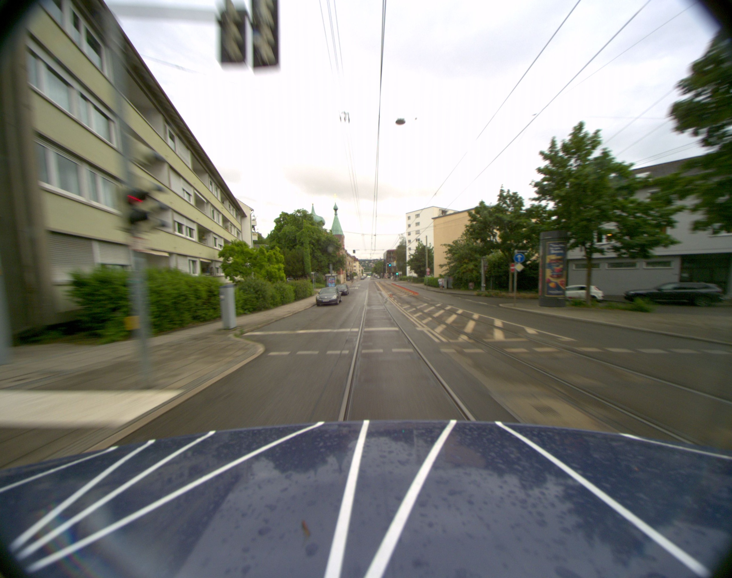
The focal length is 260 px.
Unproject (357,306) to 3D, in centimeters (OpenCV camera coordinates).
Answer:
(-80, 113, 1958)

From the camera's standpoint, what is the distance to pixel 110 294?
7.43m

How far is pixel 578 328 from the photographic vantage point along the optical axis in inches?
393

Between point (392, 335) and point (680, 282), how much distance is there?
1162 inches

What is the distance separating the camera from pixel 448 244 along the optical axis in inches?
1775

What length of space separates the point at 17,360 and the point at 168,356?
3.53 m

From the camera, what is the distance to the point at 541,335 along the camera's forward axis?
8678mm

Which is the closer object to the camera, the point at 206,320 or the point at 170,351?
the point at 170,351

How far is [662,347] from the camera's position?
277 inches

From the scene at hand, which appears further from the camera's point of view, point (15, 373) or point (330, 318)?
point (330, 318)

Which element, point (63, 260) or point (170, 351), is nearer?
point (170, 351)

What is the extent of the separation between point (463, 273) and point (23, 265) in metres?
36.2

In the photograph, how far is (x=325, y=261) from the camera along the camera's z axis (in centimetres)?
5420

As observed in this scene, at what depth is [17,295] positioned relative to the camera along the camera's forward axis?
23.1ft

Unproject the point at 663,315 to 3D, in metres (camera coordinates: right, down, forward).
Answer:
(16.33, 1.30, 14.17)

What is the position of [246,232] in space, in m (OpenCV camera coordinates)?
(-21.30, -10.50, 45.20)

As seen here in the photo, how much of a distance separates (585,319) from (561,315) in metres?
1.50

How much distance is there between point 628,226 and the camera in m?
16.6

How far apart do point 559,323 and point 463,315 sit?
4268 mm

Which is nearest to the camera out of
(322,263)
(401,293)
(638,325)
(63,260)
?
(63,260)

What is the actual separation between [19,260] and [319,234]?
46.9m

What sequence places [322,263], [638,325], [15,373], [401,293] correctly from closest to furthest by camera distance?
[15,373] → [638,325] → [401,293] → [322,263]

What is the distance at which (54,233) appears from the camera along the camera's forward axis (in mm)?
7704
